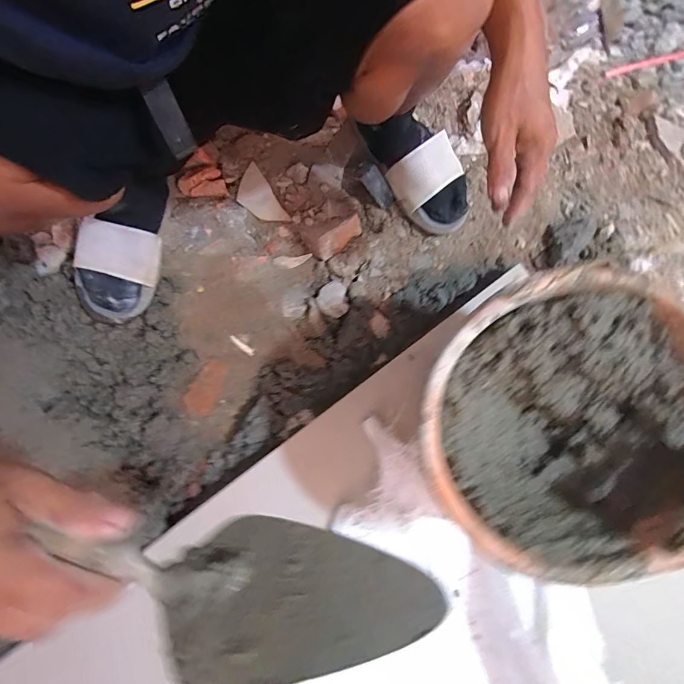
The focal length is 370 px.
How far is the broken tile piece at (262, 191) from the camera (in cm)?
60.2
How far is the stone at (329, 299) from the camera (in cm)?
58.1
